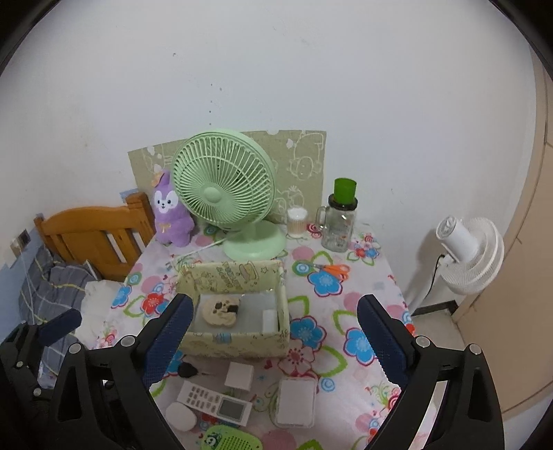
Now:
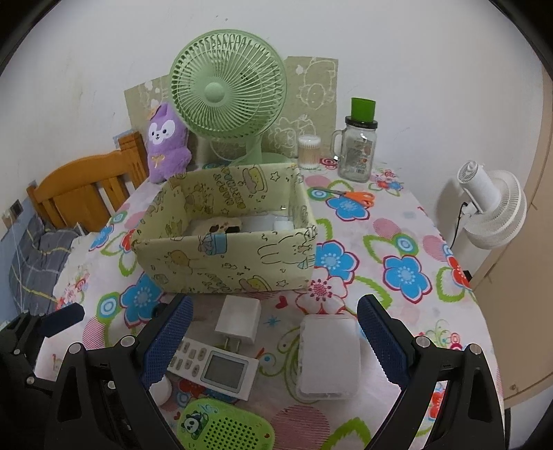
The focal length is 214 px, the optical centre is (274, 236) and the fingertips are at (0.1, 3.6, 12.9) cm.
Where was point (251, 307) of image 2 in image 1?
[247, 370]
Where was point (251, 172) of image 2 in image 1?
[245, 267]
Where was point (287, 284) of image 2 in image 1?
[271, 355]
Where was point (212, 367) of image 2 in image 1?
[223, 406]
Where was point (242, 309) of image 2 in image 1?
[241, 371]
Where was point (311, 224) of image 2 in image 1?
[285, 328]
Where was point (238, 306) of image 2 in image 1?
[239, 370]
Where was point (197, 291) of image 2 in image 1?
[210, 356]
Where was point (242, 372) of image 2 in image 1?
[242, 410]
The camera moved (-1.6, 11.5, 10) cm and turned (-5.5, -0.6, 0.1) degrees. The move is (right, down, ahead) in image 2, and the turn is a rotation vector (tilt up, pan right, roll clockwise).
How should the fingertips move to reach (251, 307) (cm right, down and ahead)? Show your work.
In image 1: (247, 370)
Lens distortion: too large to triangulate
Depth by eye ~ 21.9 cm
Right of the camera ~ -2.5 cm
Down from the camera ~ 7.5 cm
Offset = (right, down, depth) - fingertips = (-2.5, 7.5, 21.9) - (0.1, 3.6, 12.9) = (-2.6, 3.9, 9.0) cm
Would closing now pinch that exact spot? no
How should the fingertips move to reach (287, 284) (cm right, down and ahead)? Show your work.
In image 1: (271, 355)
Lens distortion: too large to triangulate
Depth by eye ~ 24.2 cm
Right of the camera = (x - centre x) * depth / focal length = (287 - 274) * 24.2 / 214 = 1.5 cm
Down from the camera = (y - centre y) * depth / focal length = (284 - 236) * 24.2 / 214 = 5.4 cm
Offset = (right, down, depth) - fingertips = (1.5, 5.4, 24.2) - (0.1, 3.6, 12.9) = (1.4, 1.8, 11.3) cm
Would closing now pinch that exact spot? no
